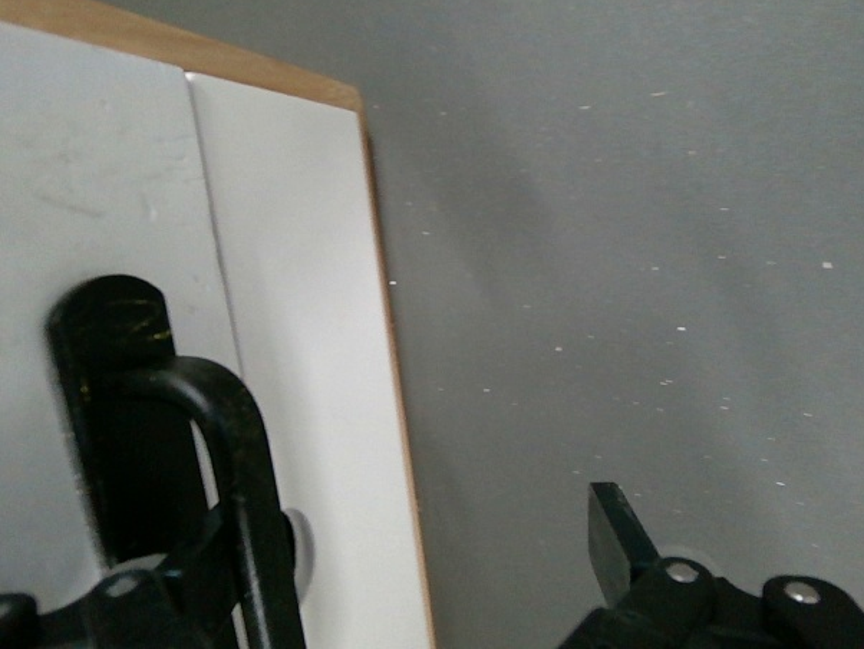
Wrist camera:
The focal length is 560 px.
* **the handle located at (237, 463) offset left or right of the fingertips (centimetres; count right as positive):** -4
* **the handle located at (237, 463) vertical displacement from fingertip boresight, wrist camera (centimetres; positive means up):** 3
